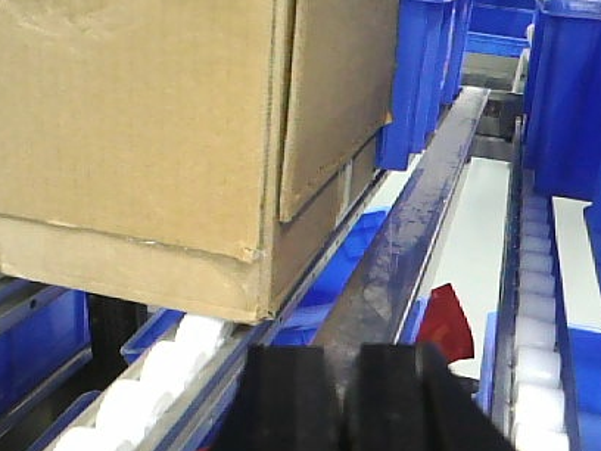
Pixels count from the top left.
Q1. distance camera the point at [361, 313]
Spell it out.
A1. forty centimetres

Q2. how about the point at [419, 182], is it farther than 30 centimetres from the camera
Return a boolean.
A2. true

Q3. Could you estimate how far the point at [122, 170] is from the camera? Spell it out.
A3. thirty-six centimetres

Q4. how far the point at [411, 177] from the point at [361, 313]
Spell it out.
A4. twenty-six centimetres

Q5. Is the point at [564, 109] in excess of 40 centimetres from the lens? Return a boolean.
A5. true

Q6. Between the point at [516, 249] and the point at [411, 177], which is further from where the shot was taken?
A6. the point at [411, 177]

